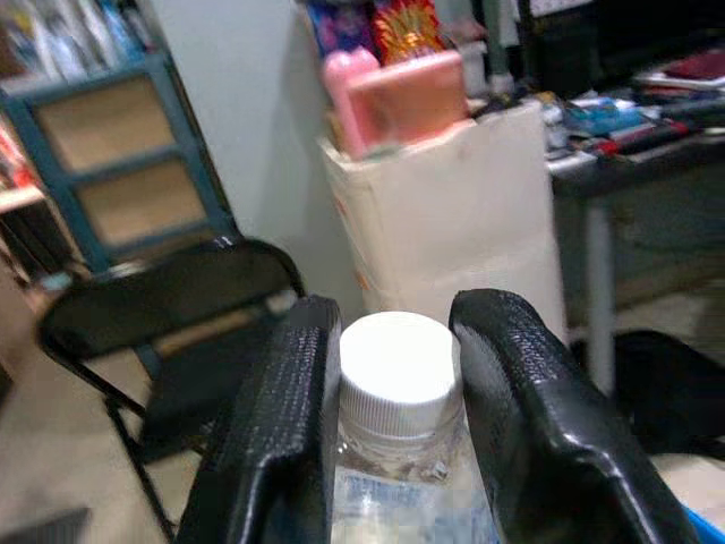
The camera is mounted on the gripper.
depth to the surface at (x=352, y=24): 850 mm.
extra depth of the surface at (x=52, y=74) over the surface at (x=142, y=478): 182 mm.
the surface at (x=382, y=125) observed depth: 680 mm.
estimated depth of the surface at (x=528, y=110): 655 mm.
far object the surface at (x=484, y=272) vs the surface at (x=193, y=101): The surface at (x=193, y=101).
direct distance the surface at (x=484, y=272)–the surface at (x=193, y=101): 736 mm.
the surface at (x=382, y=125) distance from the surface at (x=52, y=74): 875 mm.
